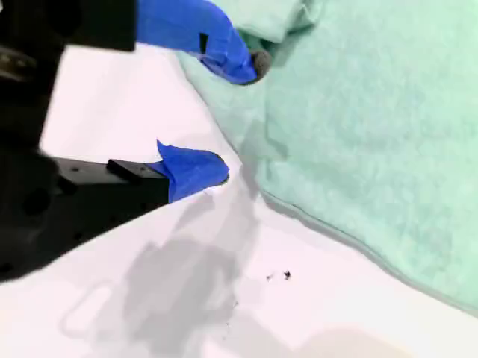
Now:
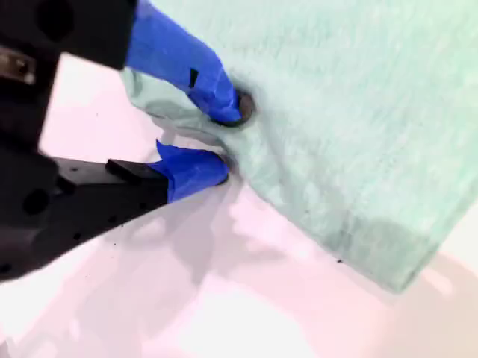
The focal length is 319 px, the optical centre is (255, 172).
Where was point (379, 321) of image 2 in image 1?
out of view
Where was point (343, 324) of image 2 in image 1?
out of view
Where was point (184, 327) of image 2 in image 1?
out of view
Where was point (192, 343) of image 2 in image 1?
out of view
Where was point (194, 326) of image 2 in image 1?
out of view
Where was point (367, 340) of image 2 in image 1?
out of view
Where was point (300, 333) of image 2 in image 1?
out of view
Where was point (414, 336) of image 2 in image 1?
out of view
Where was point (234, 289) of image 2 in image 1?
out of view
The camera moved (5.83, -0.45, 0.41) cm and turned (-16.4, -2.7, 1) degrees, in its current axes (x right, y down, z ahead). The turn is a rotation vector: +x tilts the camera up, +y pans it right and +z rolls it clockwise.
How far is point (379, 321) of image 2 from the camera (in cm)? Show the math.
Match in image 1: out of view, so can't triangulate
Depth by eye ≈ 10.8 cm
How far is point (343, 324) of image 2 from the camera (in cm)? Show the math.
Match in image 1: out of view, so can't triangulate
Depth by eye ≈ 11.2 cm
